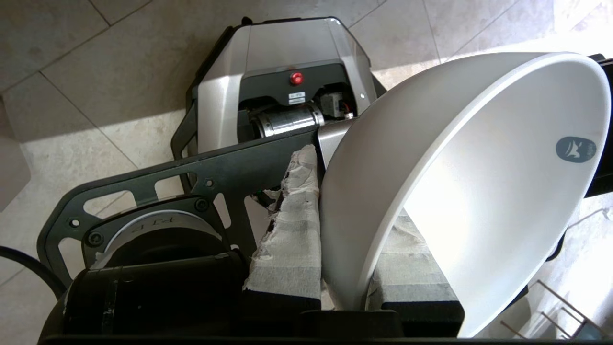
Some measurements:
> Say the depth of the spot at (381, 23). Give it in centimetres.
Around 102.8 cm.
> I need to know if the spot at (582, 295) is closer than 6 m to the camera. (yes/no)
Yes.
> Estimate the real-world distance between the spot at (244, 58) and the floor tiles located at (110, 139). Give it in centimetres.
Around 42.5 cm.
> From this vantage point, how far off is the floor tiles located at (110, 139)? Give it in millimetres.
Around 782 mm.
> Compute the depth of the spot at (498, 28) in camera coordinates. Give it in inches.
Around 50.0 in.
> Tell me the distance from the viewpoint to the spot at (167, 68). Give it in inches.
Around 31.2 in.
